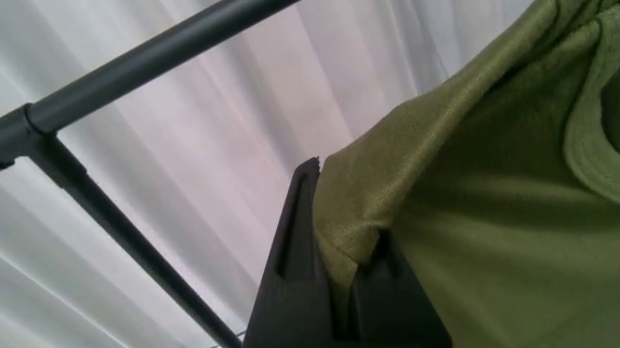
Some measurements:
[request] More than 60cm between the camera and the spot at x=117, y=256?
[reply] yes
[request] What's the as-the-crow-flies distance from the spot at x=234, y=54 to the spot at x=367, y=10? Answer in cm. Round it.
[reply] roughly 37cm
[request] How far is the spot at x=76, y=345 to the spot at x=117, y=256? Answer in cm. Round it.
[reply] roughly 37cm
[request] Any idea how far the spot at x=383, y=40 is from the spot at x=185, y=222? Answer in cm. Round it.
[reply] roughly 81cm
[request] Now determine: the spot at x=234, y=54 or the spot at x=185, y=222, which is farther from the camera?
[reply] the spot at x=185, y=222
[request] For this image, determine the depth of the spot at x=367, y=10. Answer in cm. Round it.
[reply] roughly 95cm
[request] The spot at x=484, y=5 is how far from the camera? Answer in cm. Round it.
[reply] roughly 107cm
